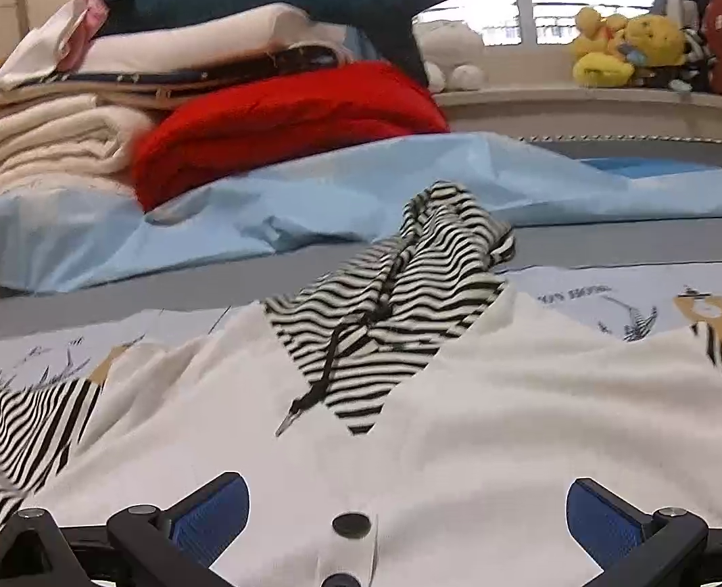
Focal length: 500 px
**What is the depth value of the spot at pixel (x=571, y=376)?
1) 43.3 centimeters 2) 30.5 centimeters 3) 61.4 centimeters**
2) 30.5 centimeters

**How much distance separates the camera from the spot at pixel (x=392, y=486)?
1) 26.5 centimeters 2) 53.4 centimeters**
1) 26.5 centimeters

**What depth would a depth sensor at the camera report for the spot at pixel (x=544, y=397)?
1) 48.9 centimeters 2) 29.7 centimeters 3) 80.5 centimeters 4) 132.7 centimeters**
2) 29.7 centimeters

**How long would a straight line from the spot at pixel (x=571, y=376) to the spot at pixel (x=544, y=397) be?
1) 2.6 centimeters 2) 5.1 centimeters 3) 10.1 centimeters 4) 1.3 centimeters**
1) 2.6 centimeters

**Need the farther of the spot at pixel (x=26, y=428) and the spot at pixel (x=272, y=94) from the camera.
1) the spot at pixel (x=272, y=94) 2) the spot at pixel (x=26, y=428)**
1) the spot at pixel (x=272, y=94)

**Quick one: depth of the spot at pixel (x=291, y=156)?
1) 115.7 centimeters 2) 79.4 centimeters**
2) 79.4 centimeters

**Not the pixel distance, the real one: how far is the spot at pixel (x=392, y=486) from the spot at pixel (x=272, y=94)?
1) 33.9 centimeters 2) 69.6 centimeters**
2) 69.6 centimeters

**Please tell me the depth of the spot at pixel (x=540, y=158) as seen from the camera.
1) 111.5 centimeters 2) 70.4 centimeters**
2) 70.4 centimeters

